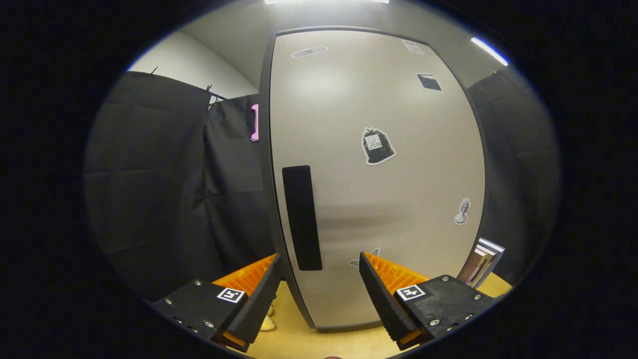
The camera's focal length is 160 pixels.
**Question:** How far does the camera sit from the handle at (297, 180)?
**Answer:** 184 millimetres

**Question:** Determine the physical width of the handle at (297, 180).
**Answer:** 33 millimetres

